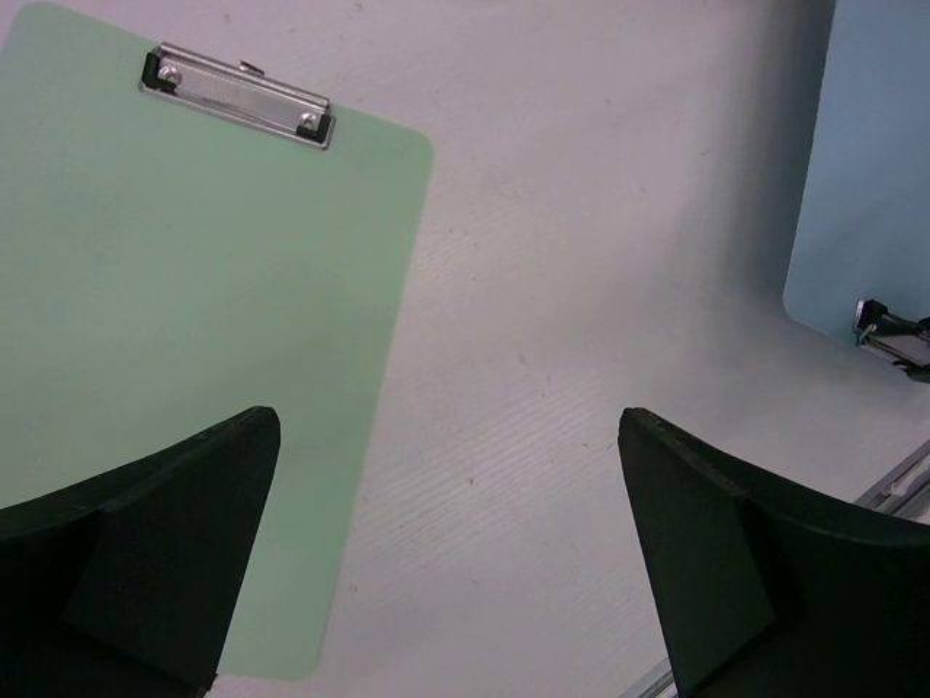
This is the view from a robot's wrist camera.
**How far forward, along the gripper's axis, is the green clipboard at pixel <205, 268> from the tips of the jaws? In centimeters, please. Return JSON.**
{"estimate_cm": 14.4}

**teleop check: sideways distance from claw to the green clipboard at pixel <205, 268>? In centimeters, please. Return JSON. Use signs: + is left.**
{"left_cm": 13.4}

